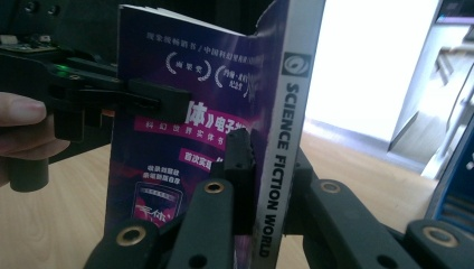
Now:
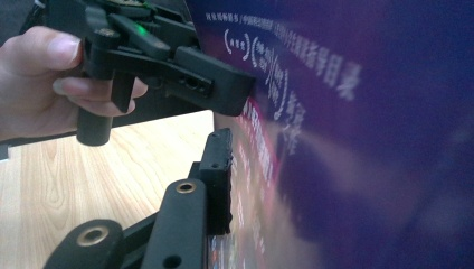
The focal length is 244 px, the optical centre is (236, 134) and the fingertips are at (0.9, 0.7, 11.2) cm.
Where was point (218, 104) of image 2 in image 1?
[167, 116]
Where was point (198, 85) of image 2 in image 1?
[149, 104]
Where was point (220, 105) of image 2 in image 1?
[168, 116]
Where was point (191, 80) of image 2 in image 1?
[143, 101]
